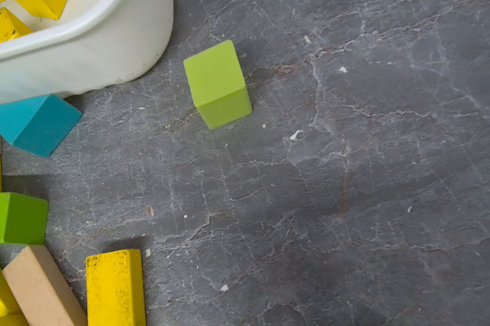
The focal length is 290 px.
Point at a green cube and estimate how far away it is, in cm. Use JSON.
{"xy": [213, 69], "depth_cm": 16.4}
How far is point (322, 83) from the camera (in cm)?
18.2
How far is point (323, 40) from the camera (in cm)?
18.6
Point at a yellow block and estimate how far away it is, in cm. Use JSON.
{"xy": [114, 270], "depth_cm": 17.3}
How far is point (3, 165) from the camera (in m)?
0.223
